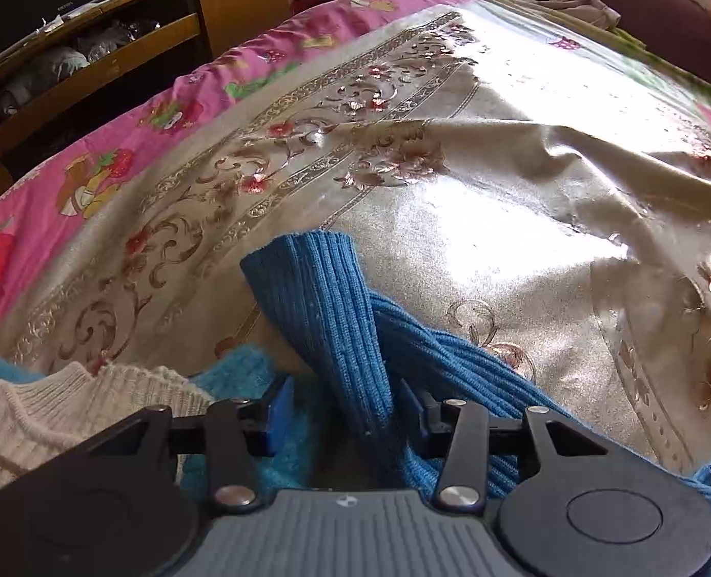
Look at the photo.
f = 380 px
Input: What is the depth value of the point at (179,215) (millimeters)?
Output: 261 mm.
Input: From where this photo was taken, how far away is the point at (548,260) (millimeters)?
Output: 217 mm.
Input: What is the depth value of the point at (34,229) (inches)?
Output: 10.6 in.
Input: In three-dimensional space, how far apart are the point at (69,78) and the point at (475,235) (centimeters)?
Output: 88.9 cm.
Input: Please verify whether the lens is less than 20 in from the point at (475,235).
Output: Yes.
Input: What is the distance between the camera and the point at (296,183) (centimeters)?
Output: 27.1 cm.
